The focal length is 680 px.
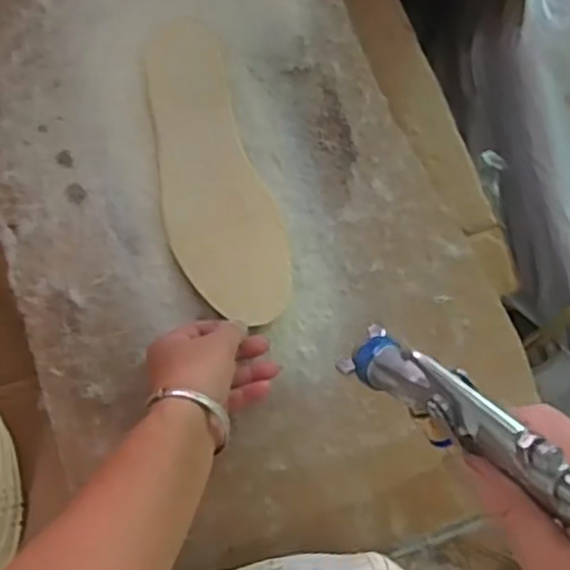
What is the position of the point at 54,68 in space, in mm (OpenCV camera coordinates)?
(-199, -187, 562)

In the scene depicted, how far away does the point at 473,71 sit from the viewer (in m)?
0.747

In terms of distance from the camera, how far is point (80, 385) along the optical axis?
54.4 centimetres

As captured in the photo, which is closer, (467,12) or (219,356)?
(219,356)

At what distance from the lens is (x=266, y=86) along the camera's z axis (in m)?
0.587

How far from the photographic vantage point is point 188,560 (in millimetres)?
538

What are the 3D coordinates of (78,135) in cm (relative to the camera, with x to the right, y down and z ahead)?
(-17.6, -12.7, 56.1)

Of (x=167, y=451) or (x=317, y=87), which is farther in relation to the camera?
(x=317, y=87)

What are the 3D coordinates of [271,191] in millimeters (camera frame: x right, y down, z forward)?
(-12, -80, 577)

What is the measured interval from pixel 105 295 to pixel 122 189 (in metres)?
0.089

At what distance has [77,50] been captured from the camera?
0.565m

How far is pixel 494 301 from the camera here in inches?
23.78

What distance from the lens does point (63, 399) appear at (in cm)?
54.2

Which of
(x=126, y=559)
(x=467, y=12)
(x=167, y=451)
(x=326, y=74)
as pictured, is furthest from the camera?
(x=467, y=12)

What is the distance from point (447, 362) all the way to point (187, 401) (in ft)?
0.811

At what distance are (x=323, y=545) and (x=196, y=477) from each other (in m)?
0.180

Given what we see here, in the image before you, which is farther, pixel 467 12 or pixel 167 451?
pixel 467 12

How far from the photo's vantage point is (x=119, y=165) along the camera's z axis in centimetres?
56.2

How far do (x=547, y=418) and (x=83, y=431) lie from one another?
35.8cm

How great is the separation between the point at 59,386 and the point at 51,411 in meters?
0.021

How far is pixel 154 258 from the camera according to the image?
0.560 meters

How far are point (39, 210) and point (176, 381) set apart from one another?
0.201 metres

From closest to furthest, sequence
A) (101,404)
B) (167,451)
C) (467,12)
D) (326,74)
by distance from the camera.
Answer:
(167,451), (101,404), (326,74), (467,12)
